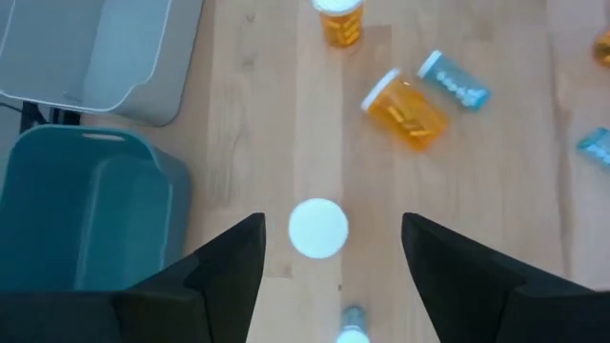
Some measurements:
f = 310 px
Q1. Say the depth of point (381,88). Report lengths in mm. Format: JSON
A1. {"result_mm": 255}

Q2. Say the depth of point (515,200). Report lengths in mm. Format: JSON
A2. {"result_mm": 270}

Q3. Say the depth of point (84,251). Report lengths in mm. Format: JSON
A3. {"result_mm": 328}

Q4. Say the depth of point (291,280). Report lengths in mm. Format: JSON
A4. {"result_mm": 293}

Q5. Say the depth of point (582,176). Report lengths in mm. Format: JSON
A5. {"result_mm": 263}

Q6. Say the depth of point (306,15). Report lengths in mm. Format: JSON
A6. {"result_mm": 320}

